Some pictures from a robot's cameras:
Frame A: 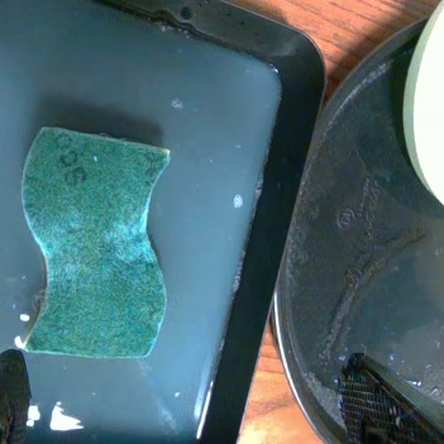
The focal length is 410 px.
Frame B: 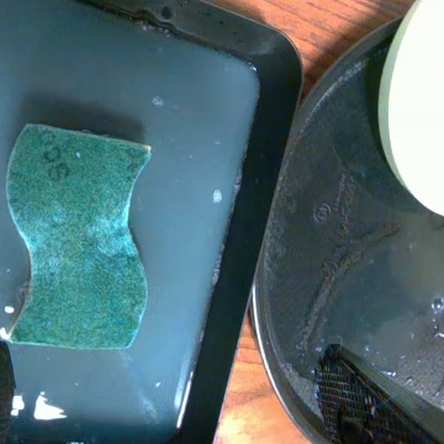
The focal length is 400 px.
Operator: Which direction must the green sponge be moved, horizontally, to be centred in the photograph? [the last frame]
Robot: Right
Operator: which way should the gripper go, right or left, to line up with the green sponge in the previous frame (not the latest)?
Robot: Left
